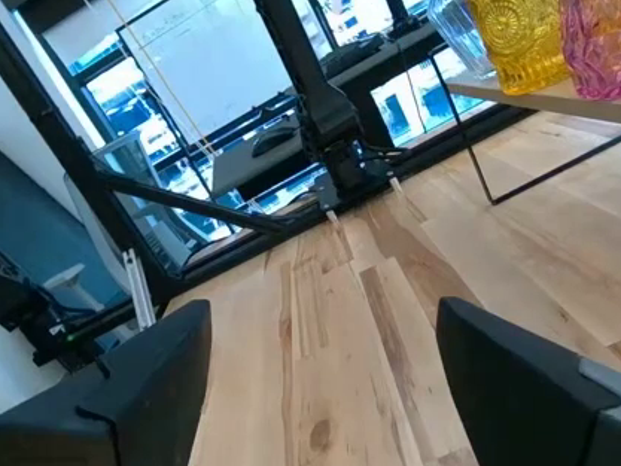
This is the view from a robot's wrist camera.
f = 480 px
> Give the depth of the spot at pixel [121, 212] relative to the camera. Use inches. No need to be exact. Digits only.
30
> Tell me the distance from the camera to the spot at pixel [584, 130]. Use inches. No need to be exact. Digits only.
24
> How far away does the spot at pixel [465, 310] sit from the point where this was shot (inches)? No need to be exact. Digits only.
4
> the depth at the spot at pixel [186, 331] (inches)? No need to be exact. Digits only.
3
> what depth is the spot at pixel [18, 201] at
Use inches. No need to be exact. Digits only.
126
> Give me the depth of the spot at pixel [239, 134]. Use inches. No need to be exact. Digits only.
137
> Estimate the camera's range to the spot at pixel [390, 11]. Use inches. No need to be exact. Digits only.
62
